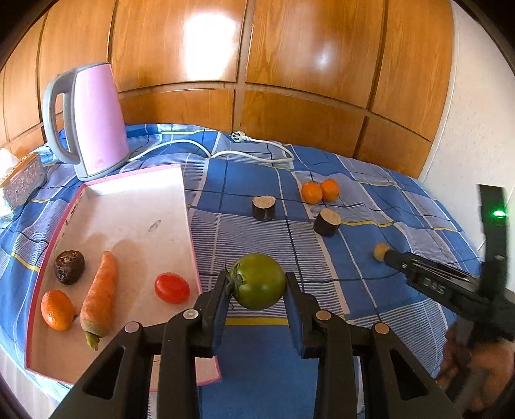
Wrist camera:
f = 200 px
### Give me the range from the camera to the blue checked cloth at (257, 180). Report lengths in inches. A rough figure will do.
13 inches.

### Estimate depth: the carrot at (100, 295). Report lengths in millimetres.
121 millimetres.

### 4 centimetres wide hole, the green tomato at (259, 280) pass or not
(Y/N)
Y.

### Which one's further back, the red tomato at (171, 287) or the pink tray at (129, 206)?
The pink tray.

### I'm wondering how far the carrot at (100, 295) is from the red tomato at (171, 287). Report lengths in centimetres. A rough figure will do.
7 centimetres.

